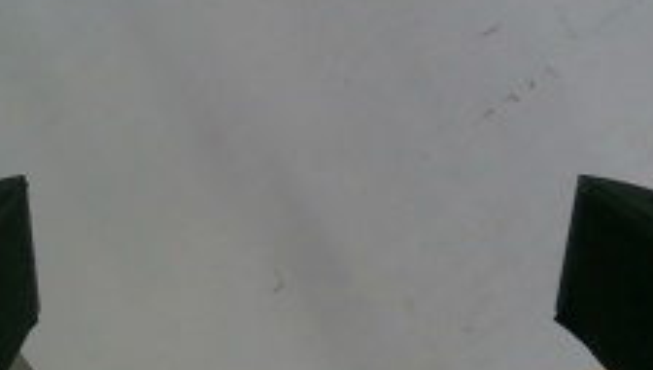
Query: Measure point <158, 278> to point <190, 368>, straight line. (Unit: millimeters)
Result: 39 mm
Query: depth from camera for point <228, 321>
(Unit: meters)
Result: 0.249 m
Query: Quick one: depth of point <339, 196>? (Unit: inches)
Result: 9.9 in
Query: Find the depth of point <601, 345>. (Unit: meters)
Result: 0.096 m
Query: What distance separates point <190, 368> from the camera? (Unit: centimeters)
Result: 24.9 cm
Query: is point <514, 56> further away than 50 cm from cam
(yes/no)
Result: no
